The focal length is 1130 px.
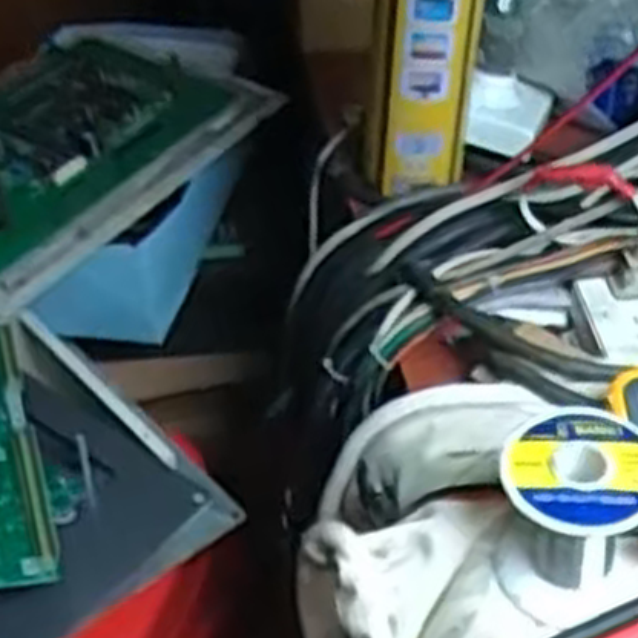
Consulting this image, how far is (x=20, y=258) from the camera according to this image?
78.8cm

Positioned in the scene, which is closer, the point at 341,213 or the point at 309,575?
the point at 309,575

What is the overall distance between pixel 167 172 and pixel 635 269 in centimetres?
37.7

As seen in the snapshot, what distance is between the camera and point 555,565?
489mm

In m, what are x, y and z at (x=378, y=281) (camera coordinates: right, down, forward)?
(0.034, -0.022, 0.649)

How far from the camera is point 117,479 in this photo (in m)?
0.707

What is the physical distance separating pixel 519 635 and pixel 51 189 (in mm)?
488

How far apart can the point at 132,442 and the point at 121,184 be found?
7.80 inches

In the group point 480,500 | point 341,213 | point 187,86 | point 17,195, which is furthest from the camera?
point 187,86

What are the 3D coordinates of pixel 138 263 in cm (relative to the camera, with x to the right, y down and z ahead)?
(-12.9, -4.2, 83.6)

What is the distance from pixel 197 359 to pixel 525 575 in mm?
476

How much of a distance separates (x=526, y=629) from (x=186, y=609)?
339 millimetres

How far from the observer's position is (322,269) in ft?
2.292

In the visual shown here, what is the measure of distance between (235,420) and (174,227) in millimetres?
174

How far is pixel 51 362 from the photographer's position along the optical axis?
788 millimetres

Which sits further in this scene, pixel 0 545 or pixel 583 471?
pixel 0 545

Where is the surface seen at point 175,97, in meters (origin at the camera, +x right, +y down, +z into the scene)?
(-0.111, -0.172, 0.877)

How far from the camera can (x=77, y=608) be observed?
2.168 ft

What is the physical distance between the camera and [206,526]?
743 millimetres

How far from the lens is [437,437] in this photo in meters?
0.555

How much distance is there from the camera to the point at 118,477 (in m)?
0.708

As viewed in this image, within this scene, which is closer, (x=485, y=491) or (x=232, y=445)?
(x=485, y=491)

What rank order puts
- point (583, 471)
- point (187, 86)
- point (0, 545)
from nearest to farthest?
1. point (583, 471)
2. point (0, 545)
3. point (187, 86)
